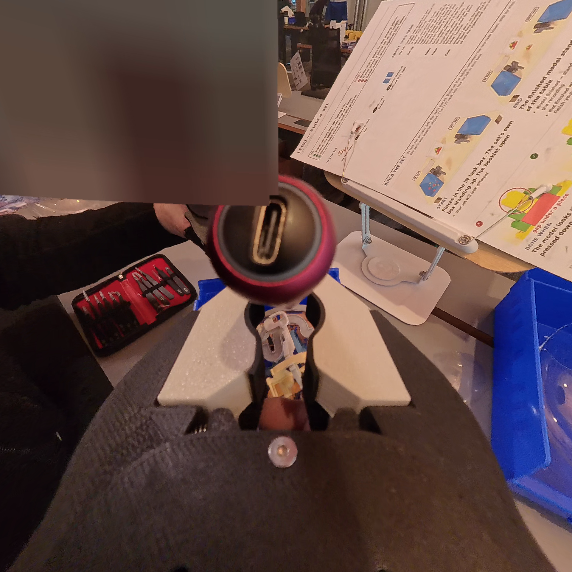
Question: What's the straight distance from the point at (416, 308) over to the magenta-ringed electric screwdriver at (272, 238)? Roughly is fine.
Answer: 18 inches.

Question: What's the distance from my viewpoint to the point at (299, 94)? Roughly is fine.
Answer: 93 inches.

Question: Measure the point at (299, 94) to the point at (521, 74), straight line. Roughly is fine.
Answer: 104 inches.

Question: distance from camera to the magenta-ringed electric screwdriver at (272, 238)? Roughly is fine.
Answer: 2 inches.

